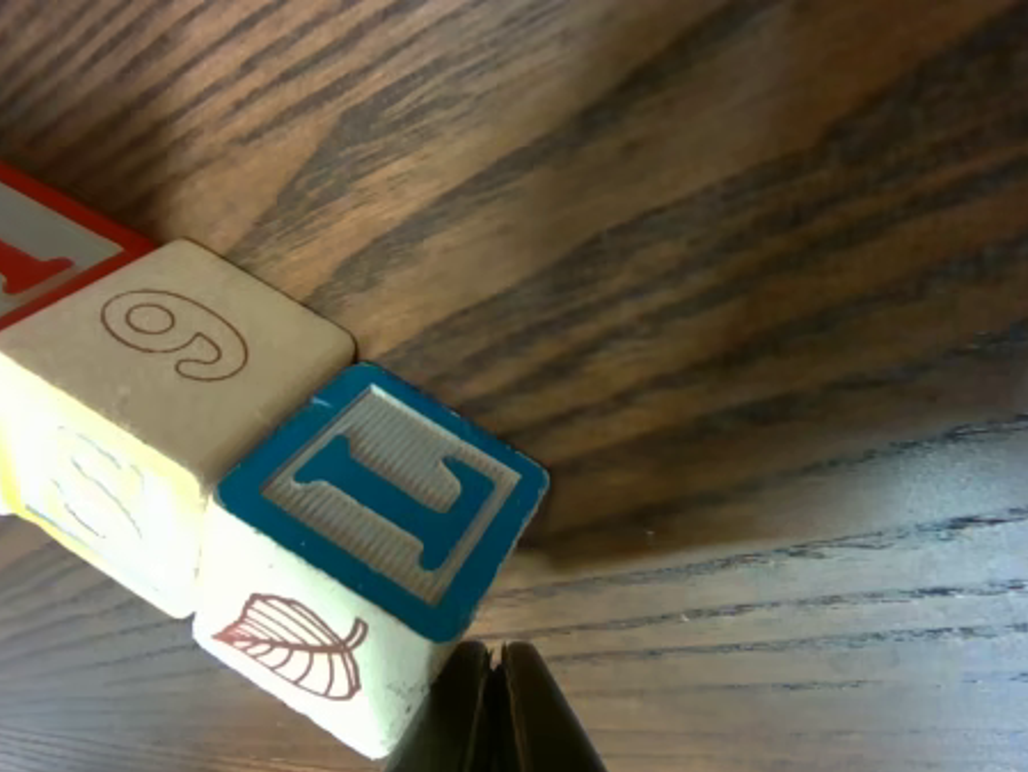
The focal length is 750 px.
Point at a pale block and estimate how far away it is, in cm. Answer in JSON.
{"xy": [159, 369], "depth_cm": 8.3}
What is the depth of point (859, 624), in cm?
8.9
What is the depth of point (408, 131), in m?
0.08
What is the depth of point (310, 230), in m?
0.09
